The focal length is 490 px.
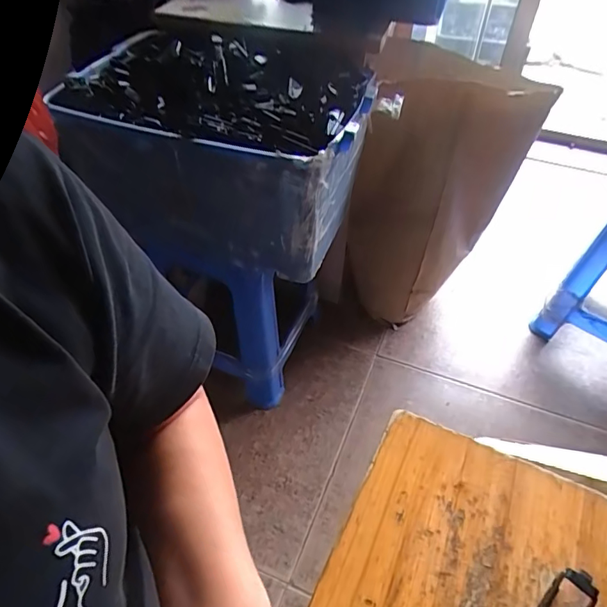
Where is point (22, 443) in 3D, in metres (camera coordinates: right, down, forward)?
(-0.110, 0.055, 0.193)

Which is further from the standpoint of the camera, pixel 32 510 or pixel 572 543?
pixel 572 543

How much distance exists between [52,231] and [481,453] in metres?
0.315

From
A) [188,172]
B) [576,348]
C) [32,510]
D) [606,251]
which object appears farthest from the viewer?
[576,348]

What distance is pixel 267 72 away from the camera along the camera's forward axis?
0.798 meters

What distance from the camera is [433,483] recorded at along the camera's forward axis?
0.346 meters

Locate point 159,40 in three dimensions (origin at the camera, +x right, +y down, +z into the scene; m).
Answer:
(-0.250, -0.456, 0.857)

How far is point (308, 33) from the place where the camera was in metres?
0.853

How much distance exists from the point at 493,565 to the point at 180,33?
86.7cm

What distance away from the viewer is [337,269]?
139.9 cm

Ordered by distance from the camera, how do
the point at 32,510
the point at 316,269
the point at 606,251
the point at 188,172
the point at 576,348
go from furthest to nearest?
1. the point at 576,348
2. the point at 606,251
3. the point at 316,269
4. the point at 188,172
5. the point at 32,510

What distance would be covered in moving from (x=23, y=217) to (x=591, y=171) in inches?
88.92

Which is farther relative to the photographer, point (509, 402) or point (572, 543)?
point (509, 402)

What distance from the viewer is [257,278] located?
3.012 feet

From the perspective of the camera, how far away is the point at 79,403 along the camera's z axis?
0.723 ft

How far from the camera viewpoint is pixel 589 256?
1.269 metres

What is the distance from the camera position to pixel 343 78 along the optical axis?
0.782 meters

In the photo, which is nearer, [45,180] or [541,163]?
[45,180]

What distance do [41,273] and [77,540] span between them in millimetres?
113

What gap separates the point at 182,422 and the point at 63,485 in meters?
0.131

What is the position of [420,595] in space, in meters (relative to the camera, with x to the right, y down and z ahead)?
(0.071, 0.177, 0.300)

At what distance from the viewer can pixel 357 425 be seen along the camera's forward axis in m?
1.271

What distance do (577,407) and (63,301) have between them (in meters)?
1.382
